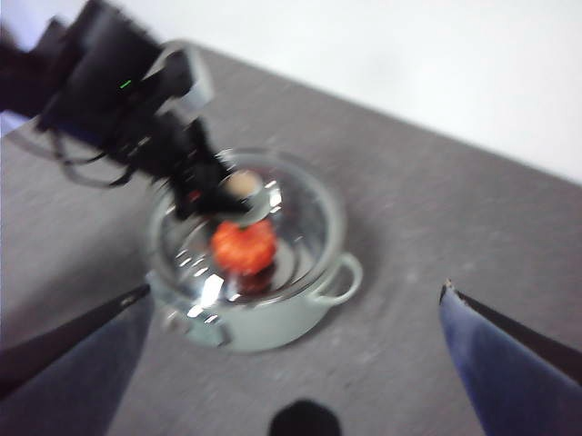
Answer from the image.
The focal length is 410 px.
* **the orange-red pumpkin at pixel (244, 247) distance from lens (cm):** 50.2
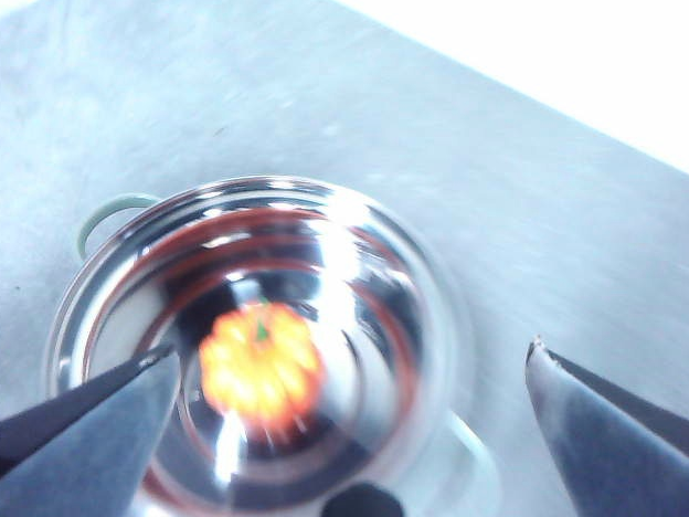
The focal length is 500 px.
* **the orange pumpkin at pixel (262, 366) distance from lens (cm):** 30.7
